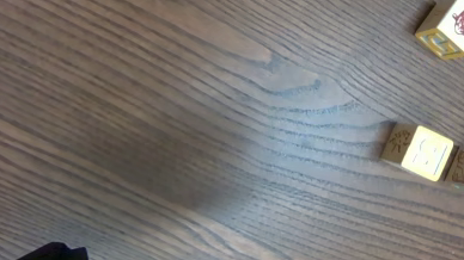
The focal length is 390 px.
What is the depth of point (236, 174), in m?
0.27
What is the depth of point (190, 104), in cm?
26.3
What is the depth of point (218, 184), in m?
0.27
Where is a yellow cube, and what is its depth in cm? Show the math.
Position in the image: (419, 150)
Edge pixels: (390, 138), (446, 161)
Apparent span = √((446 − 390)² + (161 − 138)²) = 61 px
True span ≈ 4.0 cm
Depth = focal length × true span ÷ apparent span = 390 × 4.0 ÷ 61 = 25.6 cm
